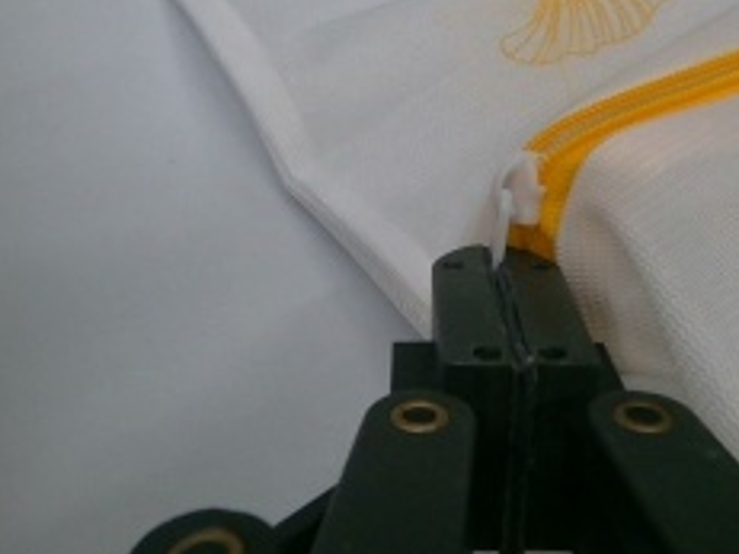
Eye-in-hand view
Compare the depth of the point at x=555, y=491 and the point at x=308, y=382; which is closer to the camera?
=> Depth-wise, of the point at x=555, y=491 and the point at x=308, y=382, the nearer is the point at x=555, y=491.
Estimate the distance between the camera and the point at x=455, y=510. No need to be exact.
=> The depth at the point at x=455, y=510 is 6 cm.
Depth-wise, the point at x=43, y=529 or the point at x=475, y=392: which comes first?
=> Looking at the point at x=43, y=529 and the point at x=475, y=392, what sits nearer the lens is the point at x=475, y=392.
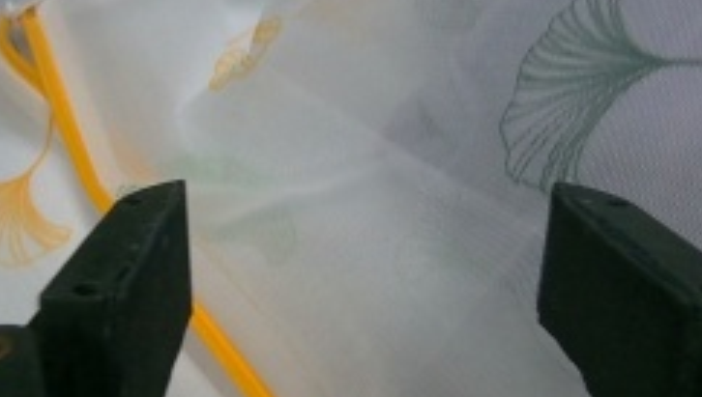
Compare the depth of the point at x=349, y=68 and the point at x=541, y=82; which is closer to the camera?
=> Depth-wise, of the point at x=349, y=68 and the point at x=541, y=82, the nearer is the point at x=541, y=82.
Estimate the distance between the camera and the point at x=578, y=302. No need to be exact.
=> The depth at the point at x=578, y=302 is 10 cm.
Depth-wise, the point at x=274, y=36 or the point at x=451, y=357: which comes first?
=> Looking at the point at x=274, y=36 and the point at x=451, y=357, what sits nearer the lens is the point at x=451, y=357.
